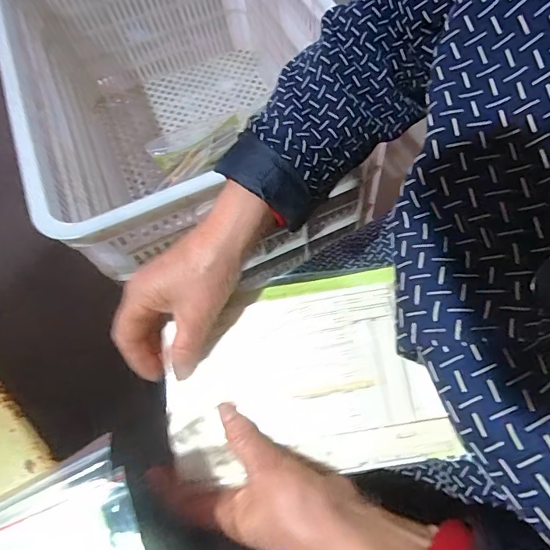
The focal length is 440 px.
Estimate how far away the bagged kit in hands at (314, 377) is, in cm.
32.7
